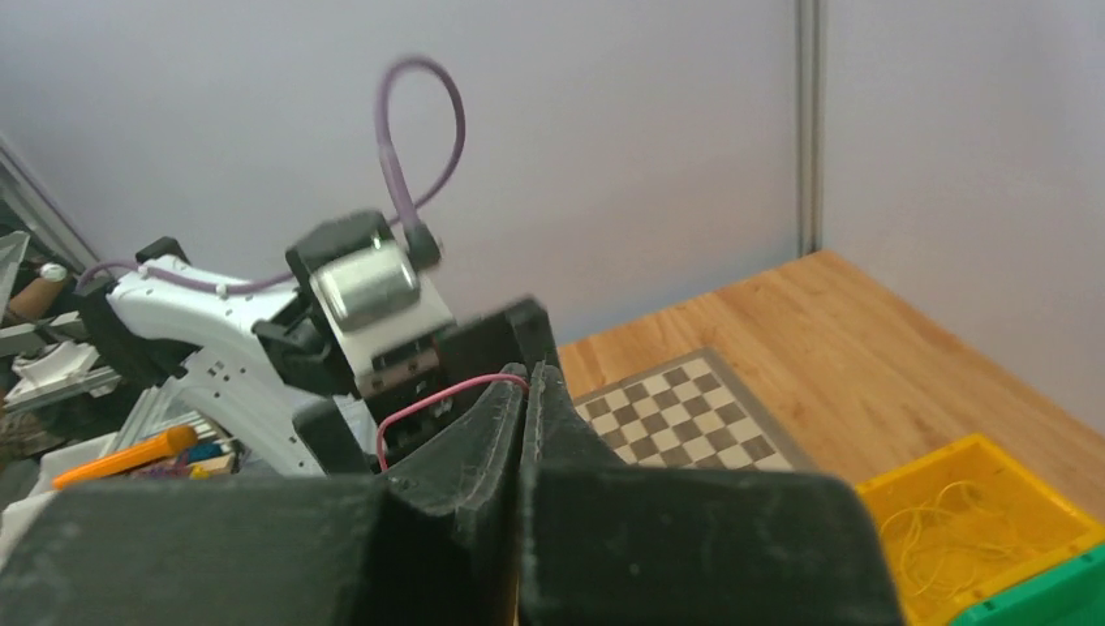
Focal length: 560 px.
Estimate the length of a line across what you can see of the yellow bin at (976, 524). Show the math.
Real span ≈ 12.9 cm
Edge pixels: (949, 444), (1012, 586)
Apparent span = sqrt((1012 - 949)^2 + (586 - 444)^2) = 155 px
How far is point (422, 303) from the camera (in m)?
0.29
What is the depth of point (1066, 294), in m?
0.56
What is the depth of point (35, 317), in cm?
76.0
